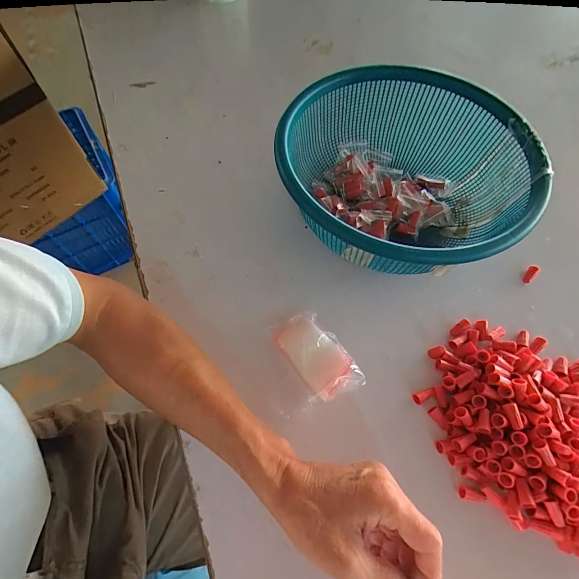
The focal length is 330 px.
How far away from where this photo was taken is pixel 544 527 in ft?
0.96

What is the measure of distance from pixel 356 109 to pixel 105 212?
981 millimetres

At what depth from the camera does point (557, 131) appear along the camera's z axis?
617 millimetres

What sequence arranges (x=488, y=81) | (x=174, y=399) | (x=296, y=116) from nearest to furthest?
(x=174, y=399)
(x=296, y=116)
(x=488, y=81)

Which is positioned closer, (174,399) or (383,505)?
(383,505)

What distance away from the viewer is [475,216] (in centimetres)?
43.6

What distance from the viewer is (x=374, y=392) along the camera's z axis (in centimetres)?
33.6

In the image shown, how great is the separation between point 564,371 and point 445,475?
0.580ft

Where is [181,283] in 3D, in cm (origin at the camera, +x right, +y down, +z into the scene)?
(-13.0, -0.7, 39.7)

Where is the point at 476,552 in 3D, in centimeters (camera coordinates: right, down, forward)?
(16.4, 23.1, 29.1)

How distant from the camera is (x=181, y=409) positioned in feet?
0.94

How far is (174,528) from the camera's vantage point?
40.4 centimetres

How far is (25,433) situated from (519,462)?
0.42m

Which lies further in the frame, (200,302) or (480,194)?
(480,194)

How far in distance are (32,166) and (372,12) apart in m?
0.85

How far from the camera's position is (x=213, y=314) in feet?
1.24

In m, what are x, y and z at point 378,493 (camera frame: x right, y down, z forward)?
(0.064, 0.146, 0.237)

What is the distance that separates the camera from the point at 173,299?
1.273ft

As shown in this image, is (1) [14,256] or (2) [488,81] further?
(2) [488,81]

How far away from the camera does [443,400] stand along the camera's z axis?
33.7cm

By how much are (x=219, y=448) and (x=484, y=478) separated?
0.799 ft

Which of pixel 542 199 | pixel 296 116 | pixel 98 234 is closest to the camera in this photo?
pixel 542 199
